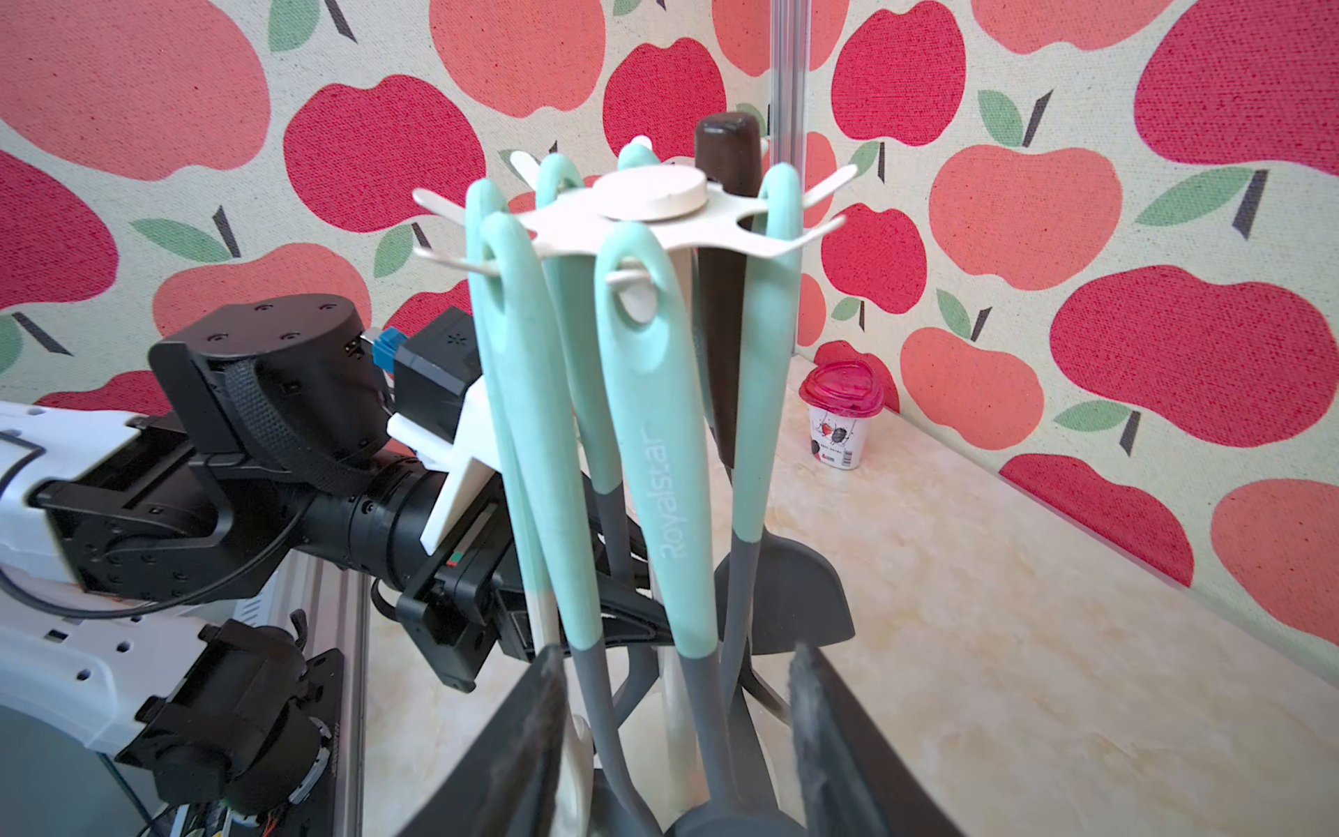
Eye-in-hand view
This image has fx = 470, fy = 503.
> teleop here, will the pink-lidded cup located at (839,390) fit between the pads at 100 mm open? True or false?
True.
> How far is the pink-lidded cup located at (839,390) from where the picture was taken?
Maybe 22 in.
